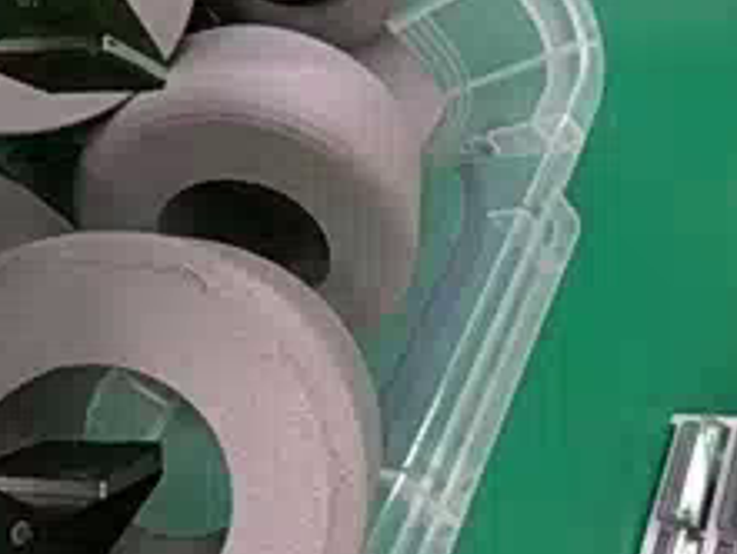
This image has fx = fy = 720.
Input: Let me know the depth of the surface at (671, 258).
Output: It's roughly 52.4 cm from the lens.
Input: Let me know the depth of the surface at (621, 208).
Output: It's roughly 49.2 cm from the lens.
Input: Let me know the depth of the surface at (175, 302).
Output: It's roughly 15.0 cm from the lens.
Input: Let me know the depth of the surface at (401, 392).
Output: It's roughly 21.9 cm from the lens.
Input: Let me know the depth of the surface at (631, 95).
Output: It's roughly 51.4 cm from the lens.
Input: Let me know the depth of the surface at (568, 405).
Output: It's roughly 43.9 cm from the lens.
